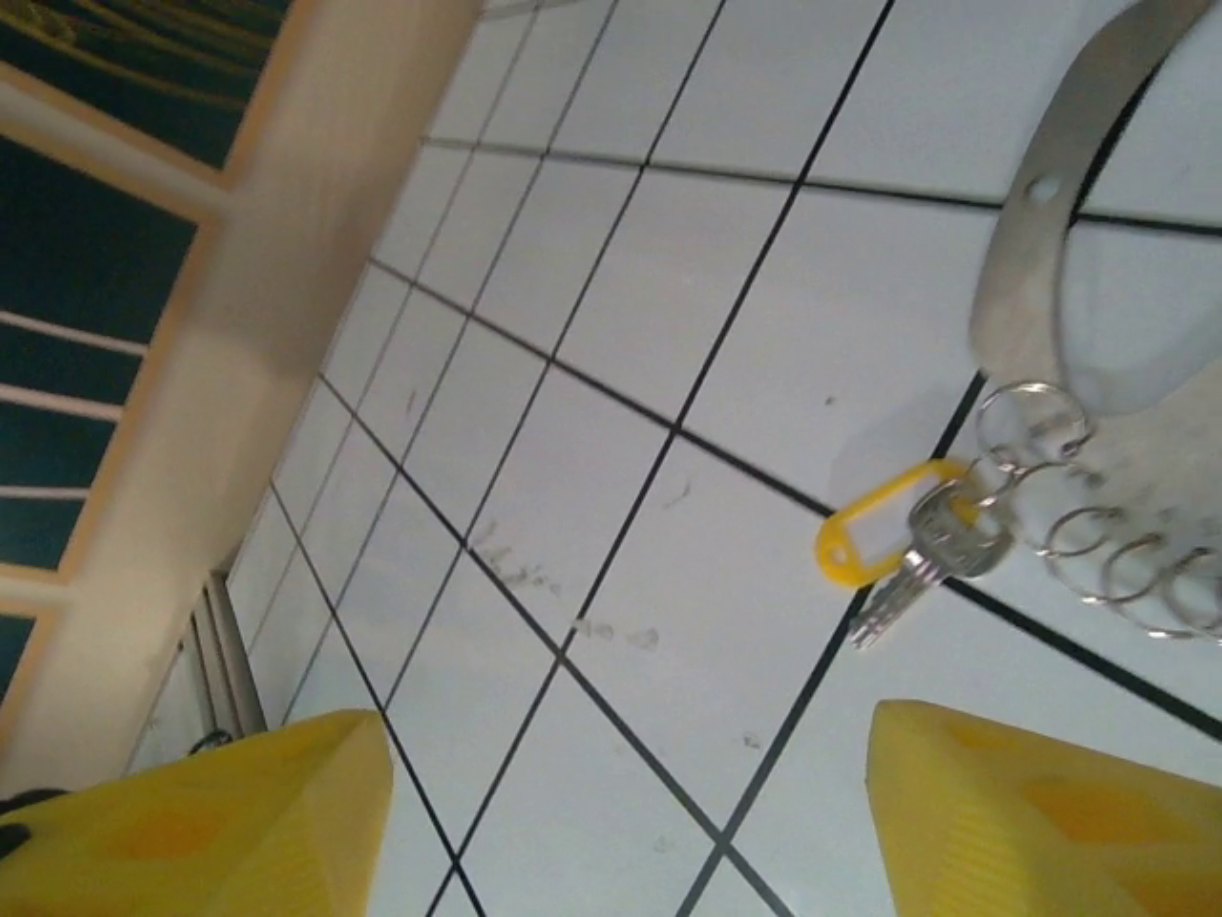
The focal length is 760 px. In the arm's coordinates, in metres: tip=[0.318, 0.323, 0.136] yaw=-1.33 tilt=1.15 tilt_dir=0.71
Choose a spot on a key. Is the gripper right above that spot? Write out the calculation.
Key: pixel (948, 545)
Where the gripper would land: (1017, 790)
Error right in the picture ≈ -0.001 m
Error up in the picture ≈ 0.059 m
Picture right, in the arm's axes = (cos(yaw), sin(yaw)) = (cos(-1.33), sin(-1.33)) = (0.238, -0.971)
Picture up, in the arm's axes = (-sin(yaw), cos(yaw)) = (0.971, 0.238)
Move = error right × picture right + error up × picture up = -0.001 × (0.238, -0.971) + 0.059 × (0.971, 0.238) = (0.057, 0.015) m
New position = tip + move = (0.318, 0.323) + (0.057, 0.015) = (0.375, 0.338) m
Length of the move = √(0.057² + 0.015²) = 0.059 m
Lined up (within 0.02 m)? 0.059 ≥ 0.02, so no
